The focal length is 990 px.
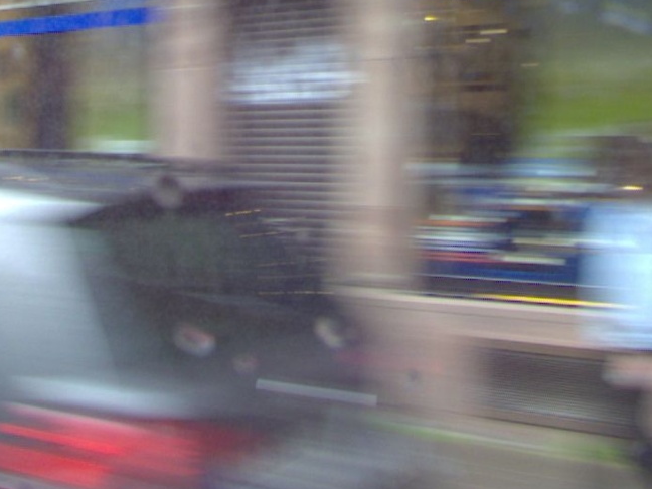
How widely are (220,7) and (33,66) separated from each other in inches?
103

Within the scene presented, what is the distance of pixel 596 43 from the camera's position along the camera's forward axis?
18.8ft

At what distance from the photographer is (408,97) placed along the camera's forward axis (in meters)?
5.61

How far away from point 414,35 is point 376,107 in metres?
0.45

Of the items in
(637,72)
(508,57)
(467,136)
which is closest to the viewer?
(637,72)

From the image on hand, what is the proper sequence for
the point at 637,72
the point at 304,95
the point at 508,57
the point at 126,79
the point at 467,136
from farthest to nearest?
the point at 508,57
the point at 467,136
the point at 126,79
the point at 304,95
the point at 637,72

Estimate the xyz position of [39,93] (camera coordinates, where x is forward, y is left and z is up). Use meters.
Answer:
(8.24, 2.45, 1.24)

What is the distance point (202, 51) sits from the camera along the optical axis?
20.6ft

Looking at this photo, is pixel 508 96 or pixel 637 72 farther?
pixel 508 96

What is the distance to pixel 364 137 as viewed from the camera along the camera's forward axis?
5.74 meters

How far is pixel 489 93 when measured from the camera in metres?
11.0

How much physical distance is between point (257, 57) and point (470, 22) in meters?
5.33

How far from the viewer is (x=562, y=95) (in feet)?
19.1

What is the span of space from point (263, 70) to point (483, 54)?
17.2 feet

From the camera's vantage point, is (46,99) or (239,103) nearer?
(239,103)

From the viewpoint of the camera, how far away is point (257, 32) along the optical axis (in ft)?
20.7

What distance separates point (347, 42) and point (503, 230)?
1436mm

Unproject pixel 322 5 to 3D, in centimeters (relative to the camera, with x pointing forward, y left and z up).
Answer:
(604, 2, 143)

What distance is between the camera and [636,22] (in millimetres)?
5613

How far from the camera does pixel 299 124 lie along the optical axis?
620 centimetres

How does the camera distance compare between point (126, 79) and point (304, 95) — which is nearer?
point (304, 95)

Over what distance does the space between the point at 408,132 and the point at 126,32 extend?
2.84 m

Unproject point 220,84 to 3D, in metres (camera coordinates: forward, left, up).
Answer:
(6.36, 0.69, 1.01)
